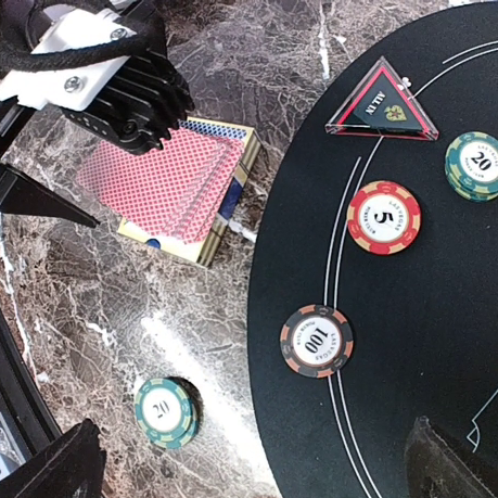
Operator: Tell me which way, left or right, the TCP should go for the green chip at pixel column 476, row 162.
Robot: right
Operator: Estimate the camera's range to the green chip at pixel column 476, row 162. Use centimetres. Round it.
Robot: 18 centimeters
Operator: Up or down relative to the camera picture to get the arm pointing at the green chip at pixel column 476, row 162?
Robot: up
